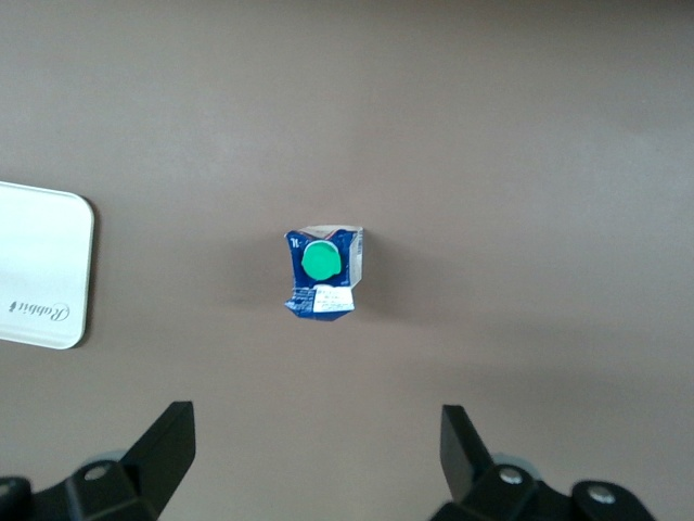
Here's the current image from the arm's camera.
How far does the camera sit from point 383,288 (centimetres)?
56.2

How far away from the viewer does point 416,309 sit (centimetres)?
56.2

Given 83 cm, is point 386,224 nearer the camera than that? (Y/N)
Y

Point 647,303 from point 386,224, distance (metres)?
0.357

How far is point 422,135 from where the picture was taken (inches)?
21.1

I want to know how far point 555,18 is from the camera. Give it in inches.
20.0

